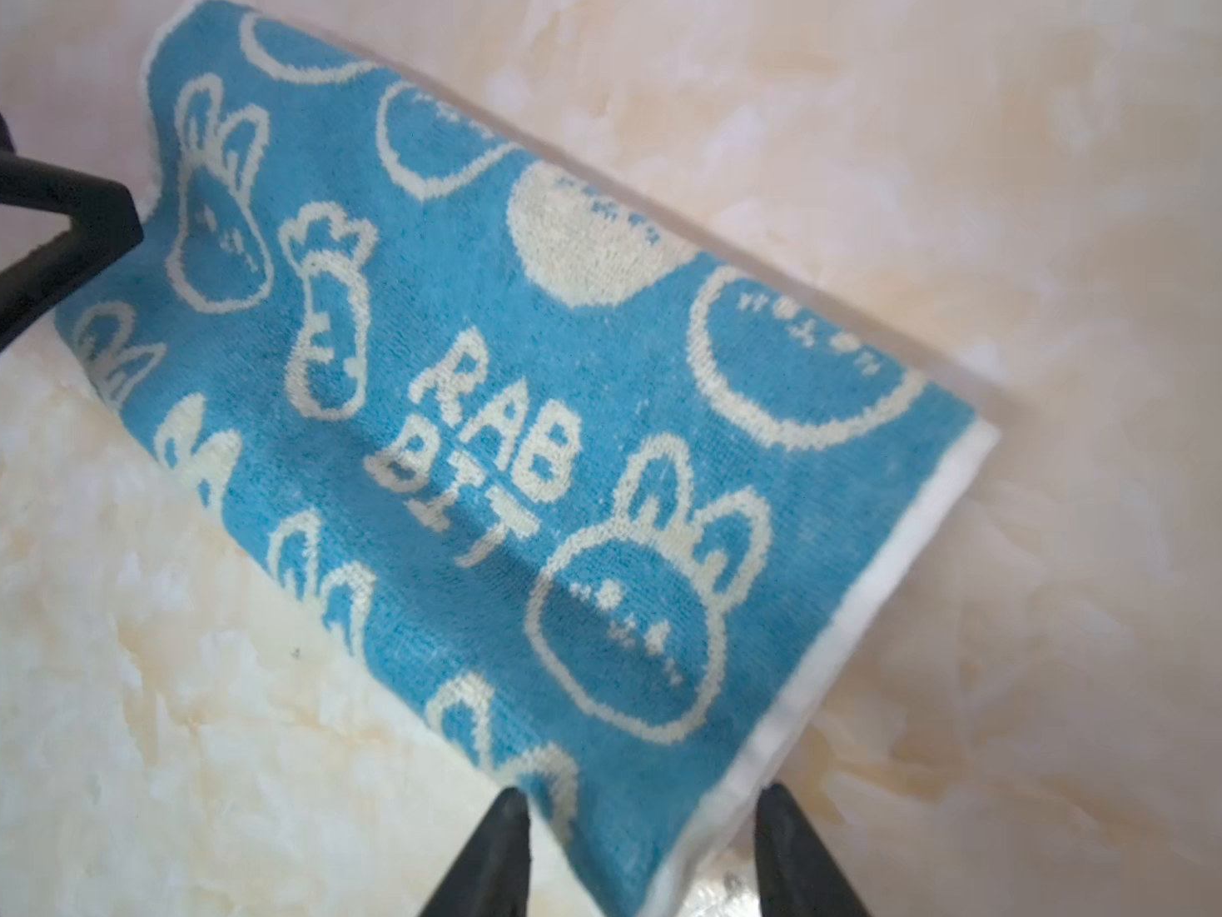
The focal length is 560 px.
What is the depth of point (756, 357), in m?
0.121
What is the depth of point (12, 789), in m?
0.207
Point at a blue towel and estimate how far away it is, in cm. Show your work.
Pixel: (599, 489)
Opposite edges: (324, 620), (606, 196)
Apparent size = sqrt((606 - 324)^2 + (620 - 196)^2) = 509 px
Physical size: about 12.1 cm
Depth = focal length * physical size / apparent size = 560 * 12.1 / 509 = 13.3 cm
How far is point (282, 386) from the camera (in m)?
0.160
